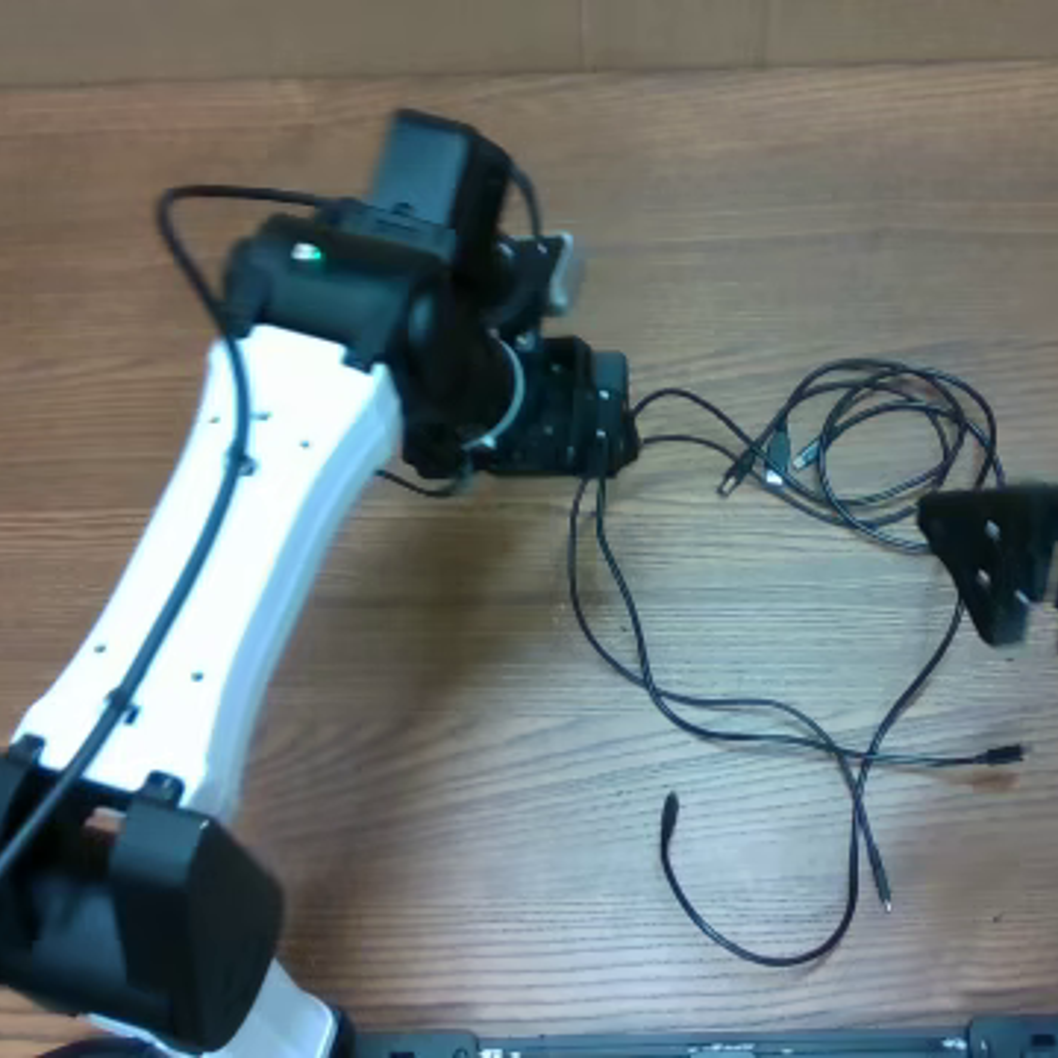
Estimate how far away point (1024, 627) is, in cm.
54.5
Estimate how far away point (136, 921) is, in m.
0.415
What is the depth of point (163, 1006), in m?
0.449
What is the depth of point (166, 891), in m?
0.404
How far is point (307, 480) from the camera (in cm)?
47.5
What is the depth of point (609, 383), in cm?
67.7
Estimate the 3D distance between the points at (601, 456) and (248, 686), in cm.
25.2
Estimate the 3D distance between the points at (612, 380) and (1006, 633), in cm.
24.6
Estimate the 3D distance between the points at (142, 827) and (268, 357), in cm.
17.4
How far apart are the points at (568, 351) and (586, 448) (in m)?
0.049
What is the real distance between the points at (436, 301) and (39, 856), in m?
0.246
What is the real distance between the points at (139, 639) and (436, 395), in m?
0.202
